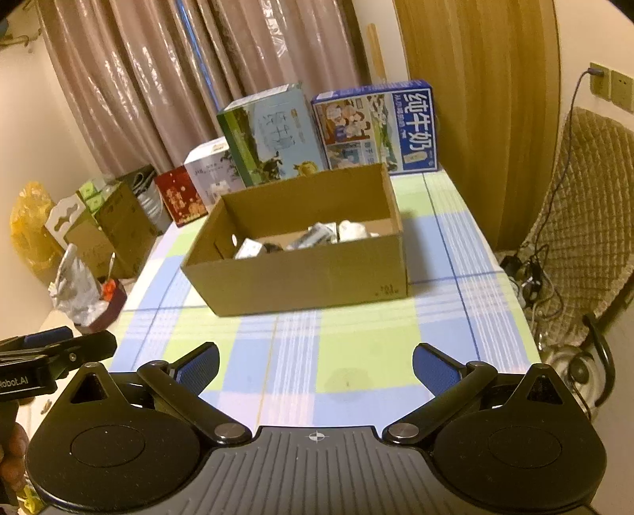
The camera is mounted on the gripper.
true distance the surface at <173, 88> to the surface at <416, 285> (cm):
166.0
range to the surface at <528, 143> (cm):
68.4
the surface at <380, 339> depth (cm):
41.2
